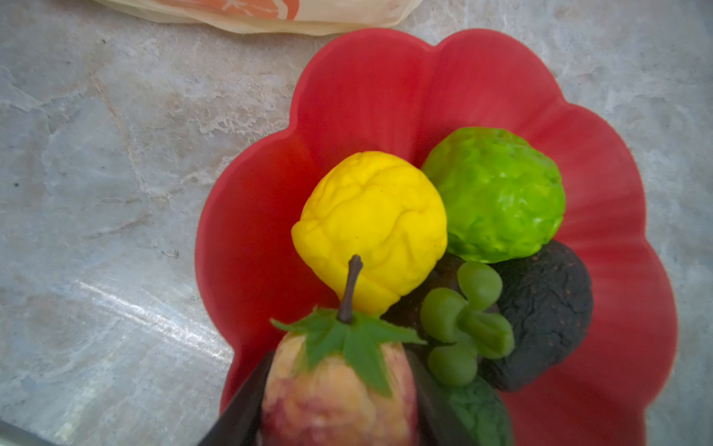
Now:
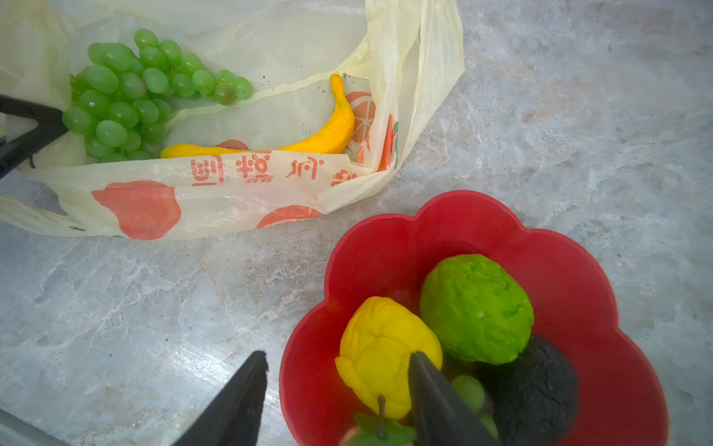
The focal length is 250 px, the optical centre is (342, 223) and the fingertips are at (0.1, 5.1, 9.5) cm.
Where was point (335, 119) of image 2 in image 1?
out of view
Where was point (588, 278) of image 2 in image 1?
[622, 177]
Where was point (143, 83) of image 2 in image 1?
out of view
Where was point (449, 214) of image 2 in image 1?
[473, 66]
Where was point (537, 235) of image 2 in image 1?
[576, 113]
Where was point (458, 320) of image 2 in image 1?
[482, 185]
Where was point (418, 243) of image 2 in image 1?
[425, 103]
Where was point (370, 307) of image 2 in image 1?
[355, 156]
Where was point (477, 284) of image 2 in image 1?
[511, 142]
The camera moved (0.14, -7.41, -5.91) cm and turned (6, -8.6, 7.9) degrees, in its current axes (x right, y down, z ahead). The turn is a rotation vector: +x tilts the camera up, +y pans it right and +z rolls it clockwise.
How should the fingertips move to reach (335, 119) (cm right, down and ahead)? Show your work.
Match in image 1: out of view, so can't triangulate
Depth by eye ≈ 24.1 cm
Right of the camera ≈ -0.7 cm
Down from the camera ≈ -9.3 cm
From the fingertips = (right, down, depth) - fingertips = (-0.7, -9.3, 24.1) - (0.1, 5.1, 9.5) = (-0.8, -14.4, 14.6) cm
Would the fingertips close on that exact spot? no
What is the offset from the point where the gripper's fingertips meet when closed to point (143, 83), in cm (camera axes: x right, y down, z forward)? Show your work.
Match in image 1: out of view, so can't triangulate
Depth by eye ≈ 21.3 cm
Right of the camera ≈ -17.0 cm
Down from the camera ≈ -11.1 cm
From the fingertips = (right, down, depth) - fingertips = (-17.0, -11.1, 21.3) - (0.1, 5.1, 9.5) = (-17.1, -16.2, 11.8) cm
Would the fingertips close on that exact spot? no
